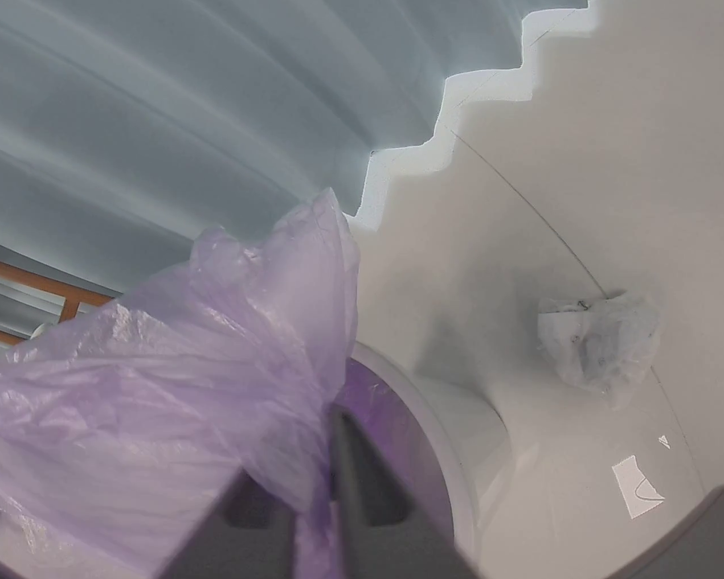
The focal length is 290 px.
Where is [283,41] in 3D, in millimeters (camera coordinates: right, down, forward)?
(-95, -328, 304)

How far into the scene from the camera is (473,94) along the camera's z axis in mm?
436

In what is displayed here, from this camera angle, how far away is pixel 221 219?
46.0cm

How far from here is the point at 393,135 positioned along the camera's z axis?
47.6 centimetres

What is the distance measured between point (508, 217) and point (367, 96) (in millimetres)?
271

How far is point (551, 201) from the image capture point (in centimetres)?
33.6

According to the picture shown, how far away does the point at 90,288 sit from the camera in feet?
1.303

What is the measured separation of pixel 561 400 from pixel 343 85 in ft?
1.616

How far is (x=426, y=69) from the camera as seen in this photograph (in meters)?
0.361

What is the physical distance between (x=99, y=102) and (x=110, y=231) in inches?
9.05

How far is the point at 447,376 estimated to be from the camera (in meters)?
0.369

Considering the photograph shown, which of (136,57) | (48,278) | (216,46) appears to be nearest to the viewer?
(136,57)

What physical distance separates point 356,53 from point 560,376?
1.469ft

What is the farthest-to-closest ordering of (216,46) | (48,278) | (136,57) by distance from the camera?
(48,278), (216,46), (136,57)

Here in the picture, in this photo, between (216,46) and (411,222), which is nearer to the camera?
(216,46)

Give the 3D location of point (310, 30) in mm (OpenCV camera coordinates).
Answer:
(-54, -322, 285)

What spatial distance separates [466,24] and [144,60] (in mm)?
451

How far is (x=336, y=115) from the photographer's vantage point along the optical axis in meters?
0.417

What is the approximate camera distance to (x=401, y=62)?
337 millimetres

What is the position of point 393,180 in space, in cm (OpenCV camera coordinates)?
(5.9, -19.3, 51.1)

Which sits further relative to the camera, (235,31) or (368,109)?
(368,109)

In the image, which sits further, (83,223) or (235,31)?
(83,223)

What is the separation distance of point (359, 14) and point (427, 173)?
263 mm
